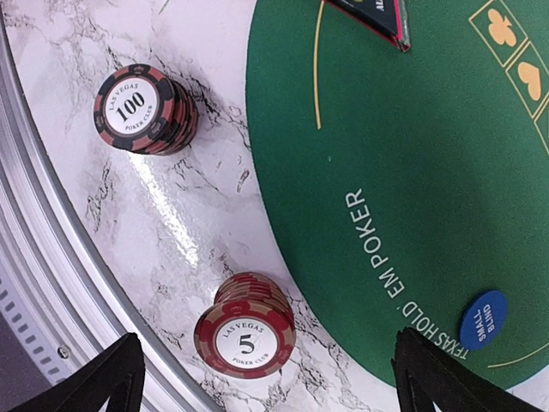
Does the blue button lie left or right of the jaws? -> Right, no doubt.
